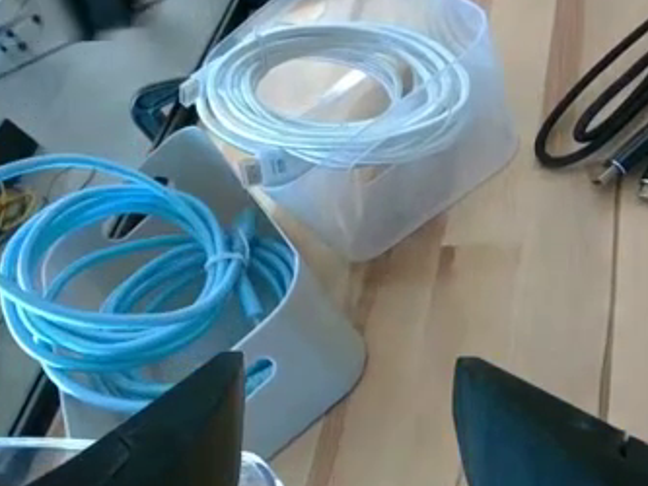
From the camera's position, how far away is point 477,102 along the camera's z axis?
322mm

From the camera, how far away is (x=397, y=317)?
1.077ft

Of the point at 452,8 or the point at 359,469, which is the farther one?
the point at 452,8

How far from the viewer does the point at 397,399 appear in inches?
11.78

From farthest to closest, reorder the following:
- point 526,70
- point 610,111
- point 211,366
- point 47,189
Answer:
point 47,189 → point 526,70 → point 610,111 → point 211,366

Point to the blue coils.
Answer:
(127, 267)

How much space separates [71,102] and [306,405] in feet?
12.299

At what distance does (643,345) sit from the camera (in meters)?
0.256

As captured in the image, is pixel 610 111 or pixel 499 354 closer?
pixel 499 354

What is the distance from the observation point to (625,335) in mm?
262

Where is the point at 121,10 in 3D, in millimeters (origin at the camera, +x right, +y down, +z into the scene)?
(-69, -79, 214)

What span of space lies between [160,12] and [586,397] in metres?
3.882

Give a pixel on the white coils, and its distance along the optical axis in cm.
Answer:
[333, 92], 47.2 cm

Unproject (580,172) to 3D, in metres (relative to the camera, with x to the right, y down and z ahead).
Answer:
(0.127, -0.035, 0.321)

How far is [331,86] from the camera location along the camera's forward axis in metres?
0.472

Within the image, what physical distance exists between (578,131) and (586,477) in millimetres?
275

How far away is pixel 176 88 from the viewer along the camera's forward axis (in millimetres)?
580

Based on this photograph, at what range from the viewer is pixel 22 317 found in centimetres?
30.1

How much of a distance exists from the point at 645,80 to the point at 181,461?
1.071 ft
